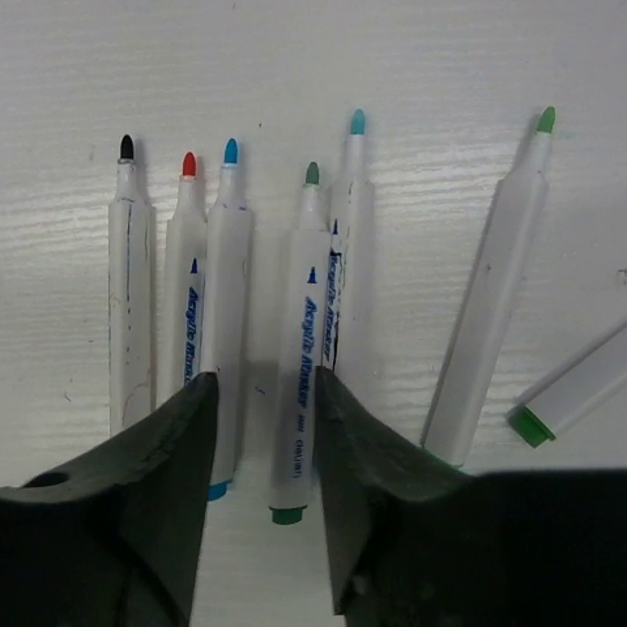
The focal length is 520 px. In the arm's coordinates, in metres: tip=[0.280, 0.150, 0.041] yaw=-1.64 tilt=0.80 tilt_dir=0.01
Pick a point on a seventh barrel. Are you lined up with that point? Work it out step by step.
Seventh barrel: pixel (614, 359)
Going straight down, the gripper lands at: (271, 374)
Offset right in the picture ~ 0.104 m
Offset up in the picture ~ 0.003 m
Picture right, in the arm's axes = (cos(yaw), sin(yaw)) = (cos(-1.64), sin(-1.64)) = (-0.069, -0.998)
Picture up, in the arm's axes = (-sin(yaw), cos(yaw)) = (0.998, -0.069)
Move = offset right * picture right + offset up * picture up = 0.104 * (-0.069, -0.998) + 0.003 * (0.998, -0.069) = (-0.004, -0.104) m
New position = tip + move = (0.280, 0.150) + (-0.004, -0.104) = (0.276, 0.046) m
Length of the move = sqrt((-0.004)**2 + (-0.104)**2) = 0.104 m
Lined up (within 0.02 m)? 0.104 >= 0.02, so no
